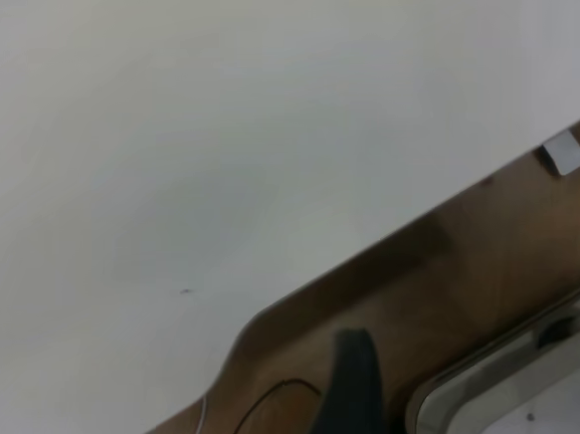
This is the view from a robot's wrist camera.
Input: So how far away from us is the small white tag in this picture? Use millimeters.
Output: 535
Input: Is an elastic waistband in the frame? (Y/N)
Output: N
Input: Estimate the distance between the camera and point [417, 117]. Use millimeters.
Output: 273
